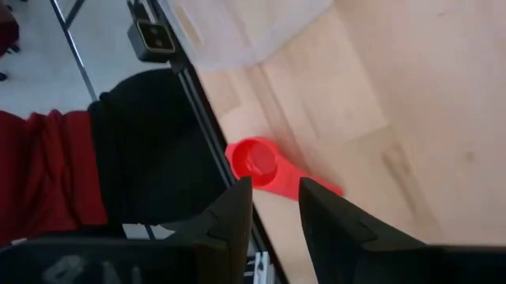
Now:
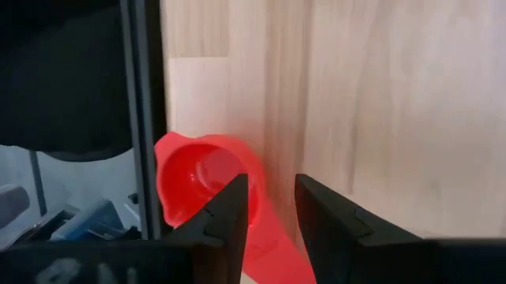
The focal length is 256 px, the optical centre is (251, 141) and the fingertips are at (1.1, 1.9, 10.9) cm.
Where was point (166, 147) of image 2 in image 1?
[230, 150]
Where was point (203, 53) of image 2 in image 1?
[231, 109]
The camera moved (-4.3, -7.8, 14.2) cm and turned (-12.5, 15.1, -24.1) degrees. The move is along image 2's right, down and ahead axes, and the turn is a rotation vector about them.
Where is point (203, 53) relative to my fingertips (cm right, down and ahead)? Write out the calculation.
In image 1: (231, 109)
Lens distortion: small
Corrected for the turn = (231, 109) rotated by (12.5, -15.1, 24.1) degrees = (188, 27)
Disparity in y = 27 - 53 = -26 px
Pixels from centre = 27 - 141 = -114 px
Depth = (focal length * move down - pixels from centre * move ahead) / disparity = (256 * (-7.8) - (-114) * 14.2) / (-26) = (-1996.8 - (-1618.8)) / (-26) = -378 / (-26) = 14.5 cm
Right of the camera = (x - centre x) * depth / focal length = (203 - 251) * 14.5 / 256 = -2.7 cm
Down from the camera = (y - centre y) * depth / focal length = (53 - 141) * 14.5 / 256 = -5.0 cm
Offset = (right, down, depth) - fingertips = (-2.7, -5.0, 14.5) - (1.1, 1.9, 10.9) = (-3.8, -6.9, 3.6) cm
Between the fingers? no
